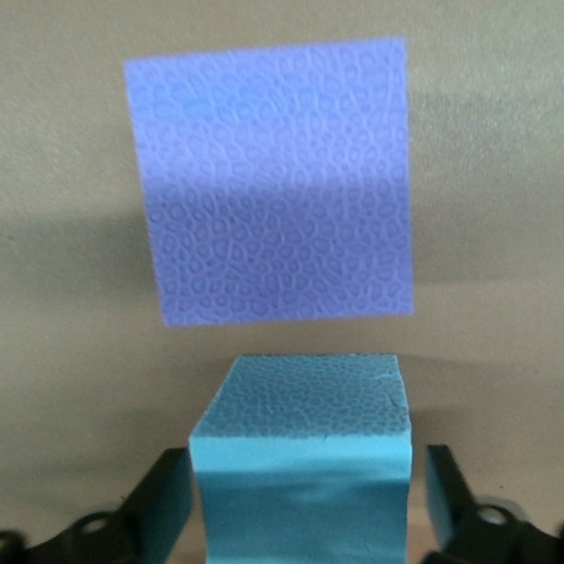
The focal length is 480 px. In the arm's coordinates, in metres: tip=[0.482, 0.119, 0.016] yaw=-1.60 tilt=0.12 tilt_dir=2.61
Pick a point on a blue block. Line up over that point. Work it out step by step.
Blue block: at (301, 444)
Spot straight below the gripper: (309, 471)
Offset right in the picture ≈ 0.002 m
Offset up in the picture ≈ 0.029 m
Picture right, in the arm's axes = (cos(yaw), sin(yaw)) = (cos(-1.60), sin(-1.60)) = (-0.029, -1.000)
Picture up, in the arm's axes = (-sin(yaw), cos(yaw)) = (1.000, -0.029)
Move = offset right · picture right + offset up · picture up = 0.002 · (-0.029, -1.000) + 0.029 · (1.000, -0.029) = (0.029, -0.003) m
Goal = tip + move = (0.482, 0.119) + (0.029, -0.003) = (0.511, 0.116) m
Length of the move = √(0.029² + (-0.003)²) = 0.029 m
Lined up already (within 0.02 m)? 0.029 ≥ 0.02, so no
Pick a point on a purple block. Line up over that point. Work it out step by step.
Purple block: at (273, 154)
Spot straight below the gripper: (309, 471)
Offset right in the picture ≈ -0.011 m
Offset up in the picture ≈ 0.106 m
Picture right, in the arm's axes = (cos(yaw), sin(yaw)) = (cos(-1.60), sin(-1.60)) = (-0.029, -1.000)
Picture up, in the arm's axes = (-sin(yaw), cos(yaw)) = (1.000, -0.029)
Move = offset right · picture right + offset up · picture up = -0.011 · (-0.029, -1.000) + 0.106 · (1.000, -0.029) = (0.106, 0.008) m
Goal = tip + move = (0.482, 0.119) + (0.106, 0.008) = (0.588, 0.127) m
Length of the move = √(0.106² + 0.008²) = 0.106 m
Lined up already (within 0.02 m)? 0.106 ≥ 0.02, so no
